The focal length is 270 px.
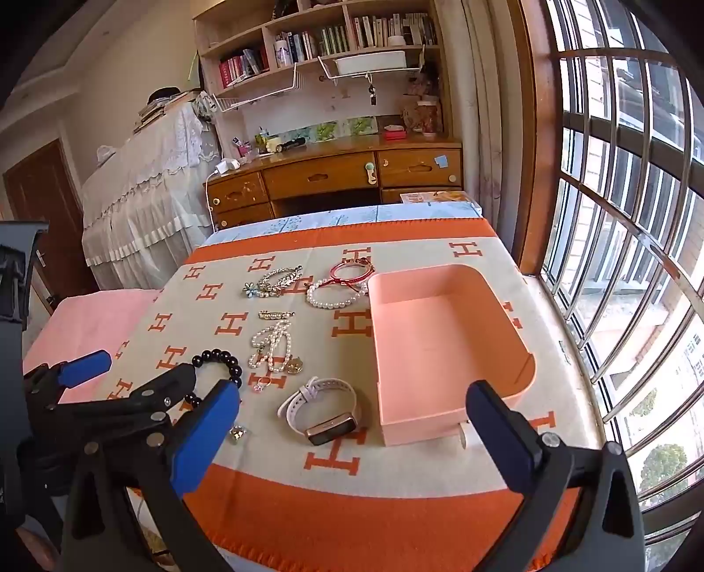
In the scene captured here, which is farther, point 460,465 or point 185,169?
point 185,169

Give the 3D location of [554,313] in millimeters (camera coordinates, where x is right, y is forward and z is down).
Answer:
(650, 689, 34)

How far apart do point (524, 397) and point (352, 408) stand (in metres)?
0.163

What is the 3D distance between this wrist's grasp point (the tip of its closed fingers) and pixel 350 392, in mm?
126

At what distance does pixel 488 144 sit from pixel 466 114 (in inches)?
5.52

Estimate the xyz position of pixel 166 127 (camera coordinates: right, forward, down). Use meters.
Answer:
(-1.032, 0.978, -0.976)

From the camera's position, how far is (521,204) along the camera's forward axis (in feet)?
2.422

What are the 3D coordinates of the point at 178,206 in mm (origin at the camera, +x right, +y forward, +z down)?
(-874, 1084, -489)

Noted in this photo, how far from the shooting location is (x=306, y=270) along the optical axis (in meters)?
0.417

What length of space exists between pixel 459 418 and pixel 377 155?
3.280 ft

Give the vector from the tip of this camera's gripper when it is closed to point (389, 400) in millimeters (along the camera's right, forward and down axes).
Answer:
(32, 101, 51)

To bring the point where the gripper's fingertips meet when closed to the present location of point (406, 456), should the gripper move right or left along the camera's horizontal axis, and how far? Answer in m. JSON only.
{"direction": "right", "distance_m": 0.043}

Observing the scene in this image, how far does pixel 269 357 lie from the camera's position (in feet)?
0.951

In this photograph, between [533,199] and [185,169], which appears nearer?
[533,199]

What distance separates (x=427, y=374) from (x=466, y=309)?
0.101 m

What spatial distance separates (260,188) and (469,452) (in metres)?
1.212

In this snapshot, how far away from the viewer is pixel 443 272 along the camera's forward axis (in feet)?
0.981

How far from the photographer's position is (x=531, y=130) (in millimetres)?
537

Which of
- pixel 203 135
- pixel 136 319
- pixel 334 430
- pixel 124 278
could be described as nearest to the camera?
pixel 334 430

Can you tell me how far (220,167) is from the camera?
1.097 meters

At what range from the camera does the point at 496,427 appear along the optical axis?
0.076 m

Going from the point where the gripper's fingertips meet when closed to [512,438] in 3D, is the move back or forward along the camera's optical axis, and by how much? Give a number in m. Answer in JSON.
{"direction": "back", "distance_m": 0.064}

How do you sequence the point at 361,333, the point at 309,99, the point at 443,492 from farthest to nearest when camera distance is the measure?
the point at 309,99 > the point at 361,333 > the point at 443,492

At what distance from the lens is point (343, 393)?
247 millimetres

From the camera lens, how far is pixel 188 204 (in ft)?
3.709

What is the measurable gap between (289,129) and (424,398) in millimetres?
1639

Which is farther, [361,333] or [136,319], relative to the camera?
[136,319]
